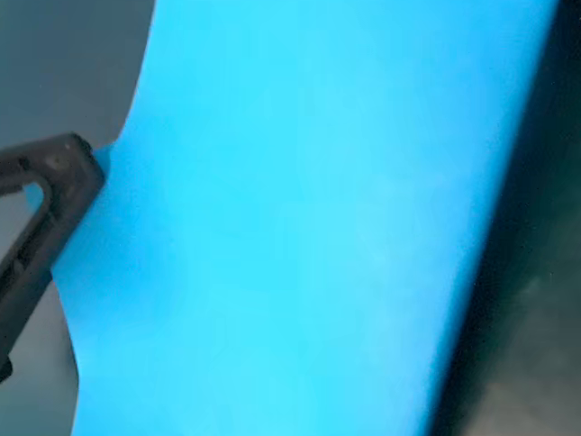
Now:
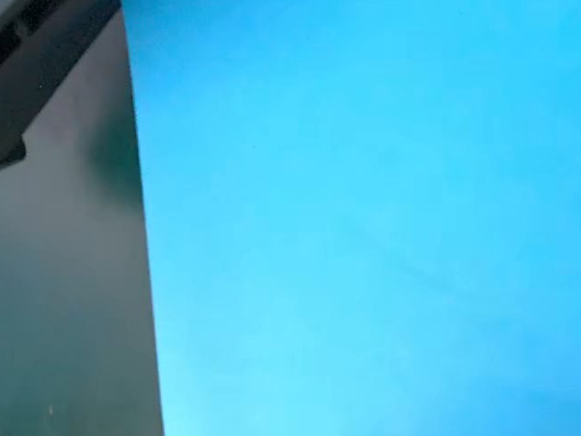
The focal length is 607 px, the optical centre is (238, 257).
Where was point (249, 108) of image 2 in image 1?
[166, 354]
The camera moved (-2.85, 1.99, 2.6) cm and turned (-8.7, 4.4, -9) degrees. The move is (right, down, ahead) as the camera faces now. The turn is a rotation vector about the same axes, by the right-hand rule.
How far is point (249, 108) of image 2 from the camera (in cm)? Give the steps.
In image 1: (166, 354)
Lens distortion: small, but non-square pixels can throw off triangulation
Depth ~ 10.4 cm
